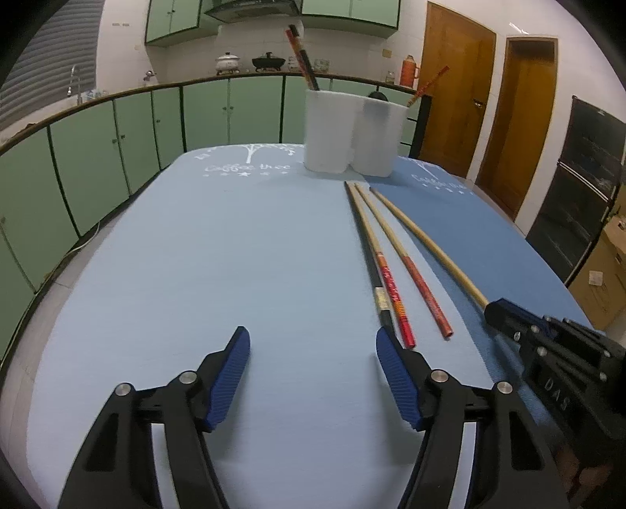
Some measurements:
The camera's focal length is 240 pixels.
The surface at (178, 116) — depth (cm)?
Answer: ~158.1 cm
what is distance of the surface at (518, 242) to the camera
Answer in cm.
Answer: ~26.6 cm
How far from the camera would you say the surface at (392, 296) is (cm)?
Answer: ~16.0 cm
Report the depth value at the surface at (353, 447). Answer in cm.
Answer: ~9.0 cm
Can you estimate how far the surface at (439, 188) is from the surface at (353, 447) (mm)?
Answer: ~398 mm
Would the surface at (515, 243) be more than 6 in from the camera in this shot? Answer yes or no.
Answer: yes
